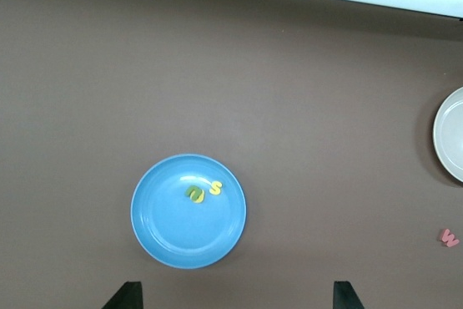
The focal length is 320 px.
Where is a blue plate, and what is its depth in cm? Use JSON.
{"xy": [187, 233], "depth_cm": 57.3}
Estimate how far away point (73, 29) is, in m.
0.577
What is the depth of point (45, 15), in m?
0.575
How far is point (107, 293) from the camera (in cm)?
56.6
